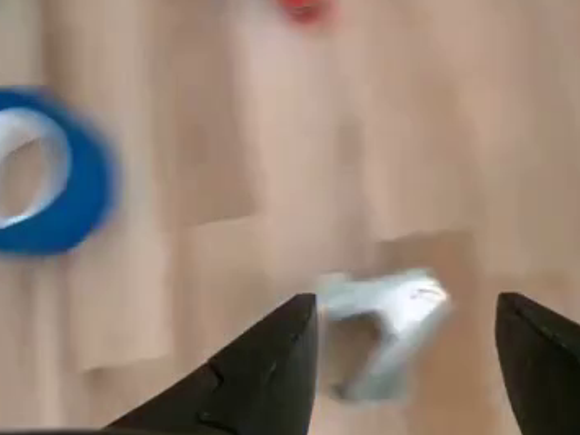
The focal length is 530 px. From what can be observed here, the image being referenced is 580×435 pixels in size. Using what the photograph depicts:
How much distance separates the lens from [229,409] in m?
0.06

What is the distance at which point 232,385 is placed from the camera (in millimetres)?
69

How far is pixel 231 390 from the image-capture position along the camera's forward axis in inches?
2.67

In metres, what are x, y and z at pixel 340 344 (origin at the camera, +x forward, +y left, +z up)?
(0.205, -0.020, -0.049)

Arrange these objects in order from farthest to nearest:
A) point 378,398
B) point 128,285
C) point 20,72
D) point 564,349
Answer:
point 20,72 → point 128,285 → point 378,398 → point 564,349

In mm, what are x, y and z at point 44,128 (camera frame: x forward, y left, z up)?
(223, 95, 35)

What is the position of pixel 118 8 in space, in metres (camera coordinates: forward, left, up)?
(0.240, 0.073, 0.090)

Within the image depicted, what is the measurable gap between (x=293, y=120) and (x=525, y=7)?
0.367 ft

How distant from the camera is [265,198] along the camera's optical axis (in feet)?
0.72

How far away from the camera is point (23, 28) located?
244 millimetres

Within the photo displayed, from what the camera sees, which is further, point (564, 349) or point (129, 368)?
point (129, 368)

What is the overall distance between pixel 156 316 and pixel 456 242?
123 mm

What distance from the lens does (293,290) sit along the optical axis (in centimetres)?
21.1

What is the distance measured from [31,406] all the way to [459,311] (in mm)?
170

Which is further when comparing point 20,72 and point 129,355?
point 20,72

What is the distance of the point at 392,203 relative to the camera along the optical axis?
21.1 cm

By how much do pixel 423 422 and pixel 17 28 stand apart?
236 millimetres

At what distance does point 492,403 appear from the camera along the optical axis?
0.19 m

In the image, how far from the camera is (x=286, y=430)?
80 mm

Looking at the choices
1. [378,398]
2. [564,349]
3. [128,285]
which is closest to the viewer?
[564,349]

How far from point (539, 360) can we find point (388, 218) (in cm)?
13.2

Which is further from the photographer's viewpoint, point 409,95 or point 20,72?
point 20,72
